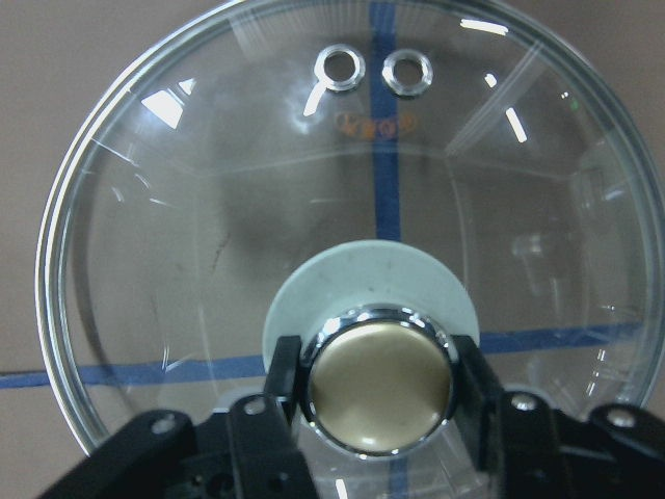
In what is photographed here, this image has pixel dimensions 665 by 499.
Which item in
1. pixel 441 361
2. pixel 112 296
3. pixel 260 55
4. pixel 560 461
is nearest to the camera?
pixel 560 461

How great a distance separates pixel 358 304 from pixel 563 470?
71 mm

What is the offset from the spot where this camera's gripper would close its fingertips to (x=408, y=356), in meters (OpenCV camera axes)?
(0.007, -0.010, -0.028)

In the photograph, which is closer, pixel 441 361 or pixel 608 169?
pixel 441 361

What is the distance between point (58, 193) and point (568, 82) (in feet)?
0.676

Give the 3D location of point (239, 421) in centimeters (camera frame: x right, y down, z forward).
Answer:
(-2.2, 3.7, 10.5)

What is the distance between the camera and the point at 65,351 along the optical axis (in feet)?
0.655

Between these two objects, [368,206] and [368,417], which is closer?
[368,417]

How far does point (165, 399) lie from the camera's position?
219 millimetres

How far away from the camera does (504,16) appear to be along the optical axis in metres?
0.184

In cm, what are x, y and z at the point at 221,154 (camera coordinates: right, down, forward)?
(-4.8, -3.7, 19.4)

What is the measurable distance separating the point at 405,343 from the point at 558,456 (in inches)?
2.00

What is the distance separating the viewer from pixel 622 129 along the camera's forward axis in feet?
0.644

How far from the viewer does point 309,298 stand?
0.148m

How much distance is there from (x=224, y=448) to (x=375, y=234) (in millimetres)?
121

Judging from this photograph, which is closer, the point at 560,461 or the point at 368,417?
the point at 560,461

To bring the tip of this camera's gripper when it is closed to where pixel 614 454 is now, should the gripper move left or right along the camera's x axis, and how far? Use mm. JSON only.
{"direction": "right", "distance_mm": 43}

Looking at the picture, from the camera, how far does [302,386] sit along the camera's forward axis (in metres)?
0.136

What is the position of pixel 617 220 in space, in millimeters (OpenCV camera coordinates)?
(119, -12, 209)

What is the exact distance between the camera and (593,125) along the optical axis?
0.650 feet

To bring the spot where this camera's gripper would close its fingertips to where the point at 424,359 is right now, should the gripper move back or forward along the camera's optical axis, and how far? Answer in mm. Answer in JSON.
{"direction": "back", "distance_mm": 28}

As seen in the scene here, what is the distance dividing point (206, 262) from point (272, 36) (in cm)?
9.4

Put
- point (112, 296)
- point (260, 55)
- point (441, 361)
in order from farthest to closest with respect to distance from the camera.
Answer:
point (112, 296) → point (260, 55) → point (441, 361)

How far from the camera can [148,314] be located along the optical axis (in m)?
0.209

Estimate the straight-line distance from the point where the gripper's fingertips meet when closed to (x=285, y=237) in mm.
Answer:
71

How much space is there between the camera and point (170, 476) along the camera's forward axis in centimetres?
9.9

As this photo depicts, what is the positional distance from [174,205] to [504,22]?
0.148m
